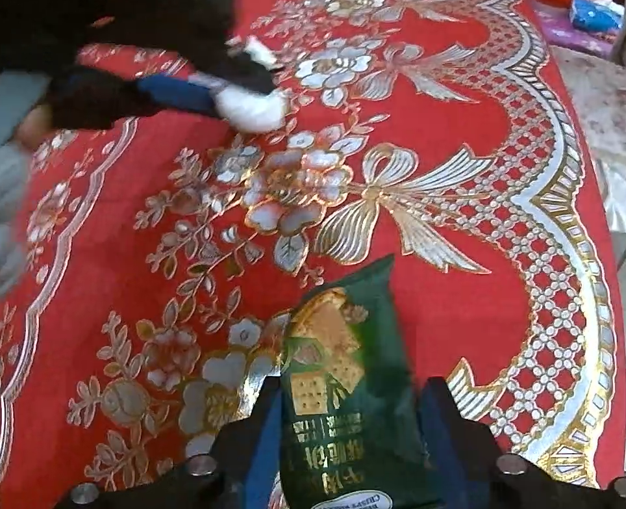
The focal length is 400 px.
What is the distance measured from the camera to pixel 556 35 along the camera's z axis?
28.15 inches

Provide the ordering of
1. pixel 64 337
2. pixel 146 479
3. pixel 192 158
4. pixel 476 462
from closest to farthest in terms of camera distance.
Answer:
pixel 476 462, pixel 146 479, pixel 64 337, pixel 192 158

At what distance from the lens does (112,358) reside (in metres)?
0.158

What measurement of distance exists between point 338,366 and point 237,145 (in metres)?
0.144

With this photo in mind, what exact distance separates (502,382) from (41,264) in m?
0.250

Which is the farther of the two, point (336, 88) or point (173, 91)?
point (336, 88)

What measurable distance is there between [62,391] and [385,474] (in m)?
0.154

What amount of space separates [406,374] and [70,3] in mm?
161

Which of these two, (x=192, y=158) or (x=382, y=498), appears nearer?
(x=382, y=498)

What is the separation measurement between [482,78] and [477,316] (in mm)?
145

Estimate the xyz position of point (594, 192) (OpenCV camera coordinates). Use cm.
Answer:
(13.0, -3.2, 15.2)

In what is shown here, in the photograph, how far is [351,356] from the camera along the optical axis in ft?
0.354

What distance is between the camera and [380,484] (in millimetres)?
88

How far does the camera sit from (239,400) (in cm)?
13.5

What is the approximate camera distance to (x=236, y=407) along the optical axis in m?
0.134

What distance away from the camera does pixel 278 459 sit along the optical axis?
0.093 meters

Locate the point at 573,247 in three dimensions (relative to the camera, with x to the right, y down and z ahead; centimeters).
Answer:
(10.2, -0.5, 13.4)

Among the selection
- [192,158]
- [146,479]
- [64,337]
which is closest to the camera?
[146,479]

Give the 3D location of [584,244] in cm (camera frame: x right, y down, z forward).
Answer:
(10.8, -0.6, 13.5)

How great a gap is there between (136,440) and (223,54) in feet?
0.528

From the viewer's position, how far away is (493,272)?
5.39 inches

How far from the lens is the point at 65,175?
0.827ft

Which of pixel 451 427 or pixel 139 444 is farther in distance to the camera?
pixel 139 444
